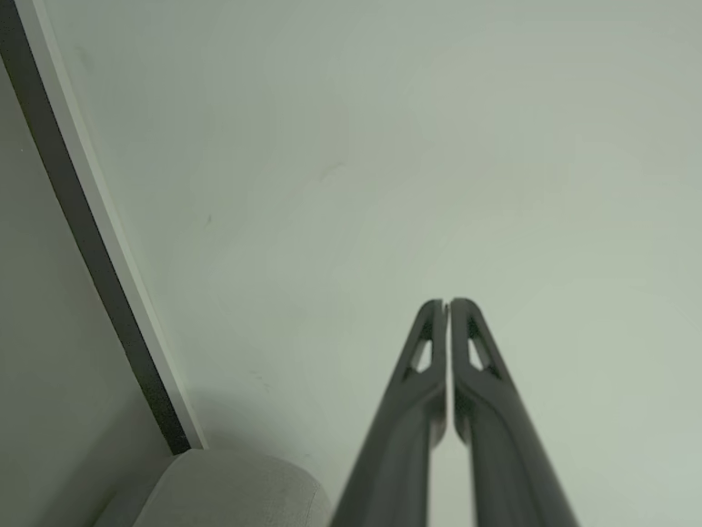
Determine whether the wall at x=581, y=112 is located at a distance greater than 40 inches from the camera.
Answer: no
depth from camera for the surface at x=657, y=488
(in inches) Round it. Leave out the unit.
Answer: 30
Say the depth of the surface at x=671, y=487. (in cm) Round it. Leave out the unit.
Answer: 75
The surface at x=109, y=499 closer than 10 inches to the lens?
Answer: no
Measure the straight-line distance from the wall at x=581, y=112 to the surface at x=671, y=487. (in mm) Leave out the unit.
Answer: 770
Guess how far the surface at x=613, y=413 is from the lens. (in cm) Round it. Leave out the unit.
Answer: 69
